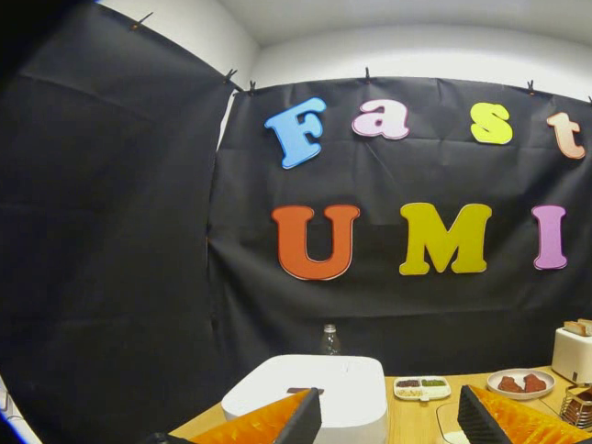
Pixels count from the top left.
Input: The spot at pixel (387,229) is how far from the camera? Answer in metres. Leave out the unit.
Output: 1.027
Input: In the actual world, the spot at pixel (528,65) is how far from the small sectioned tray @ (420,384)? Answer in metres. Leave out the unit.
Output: 1.837
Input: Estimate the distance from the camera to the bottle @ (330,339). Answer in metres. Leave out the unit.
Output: 0.708
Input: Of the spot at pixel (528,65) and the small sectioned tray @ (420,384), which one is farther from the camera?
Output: spot at pixel (528,65)
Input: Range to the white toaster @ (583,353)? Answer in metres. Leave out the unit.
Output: 0.397
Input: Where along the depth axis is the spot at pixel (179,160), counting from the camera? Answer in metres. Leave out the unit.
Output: 1.075
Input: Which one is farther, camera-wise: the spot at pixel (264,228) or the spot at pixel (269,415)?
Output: spot at pixel (264,228)
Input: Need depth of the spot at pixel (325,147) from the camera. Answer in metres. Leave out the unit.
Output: 1.167
